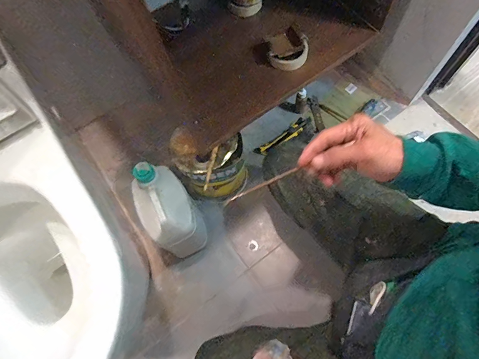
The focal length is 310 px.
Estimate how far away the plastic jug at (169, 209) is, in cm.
73.0
